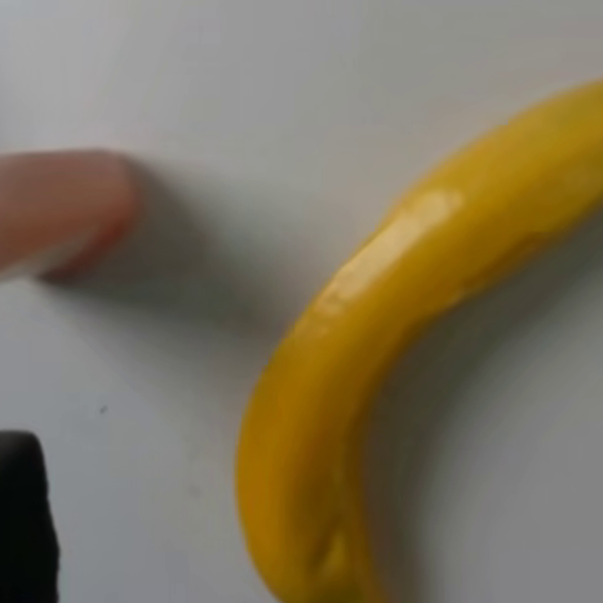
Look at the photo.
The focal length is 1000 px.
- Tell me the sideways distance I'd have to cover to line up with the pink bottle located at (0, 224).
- 9.9 cm to the left.
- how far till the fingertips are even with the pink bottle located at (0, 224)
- 12.4 cm.
